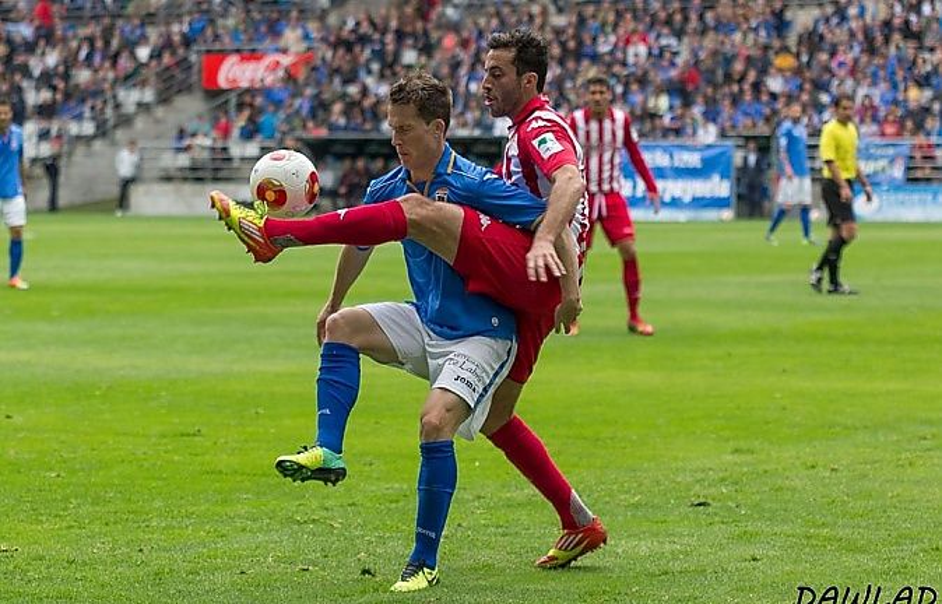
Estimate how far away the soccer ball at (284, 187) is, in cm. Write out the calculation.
Edge pixels: (249, 183), (319, 183)
Actual size ≈ 28.3 cm
Size in the image = 319 - 249 = 70 px
Focal length ≈ 1840 px
Distance from the camera = focal length · actual size / size in the image = 1840 · 28.3 / 70 = 743.9 cm
